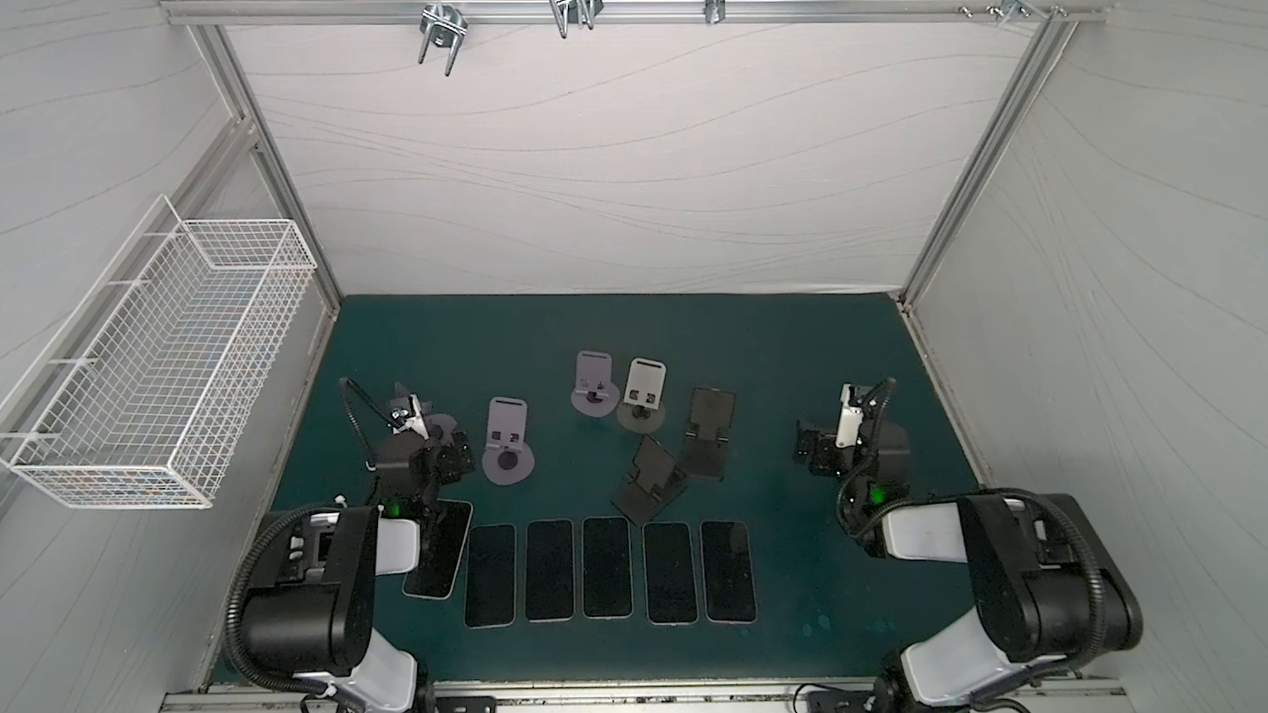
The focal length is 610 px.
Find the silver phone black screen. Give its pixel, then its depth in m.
(490, 596), 0.849 m
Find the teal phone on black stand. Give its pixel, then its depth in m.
(669, 604), 0.850 m
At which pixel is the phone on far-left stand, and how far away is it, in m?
(607, 546), 0.900 m
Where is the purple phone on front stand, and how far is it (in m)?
(549, 567), 0.876 m
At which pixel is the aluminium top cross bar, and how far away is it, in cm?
(984, 4), 81.6 cm
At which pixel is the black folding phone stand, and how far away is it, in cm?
(657, 479), 89.3 cm
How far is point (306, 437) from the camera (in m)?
1.02
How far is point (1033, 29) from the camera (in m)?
0.88
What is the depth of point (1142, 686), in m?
0.76
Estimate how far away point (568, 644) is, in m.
0.83
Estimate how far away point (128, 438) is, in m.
0.66
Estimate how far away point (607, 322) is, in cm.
124.0
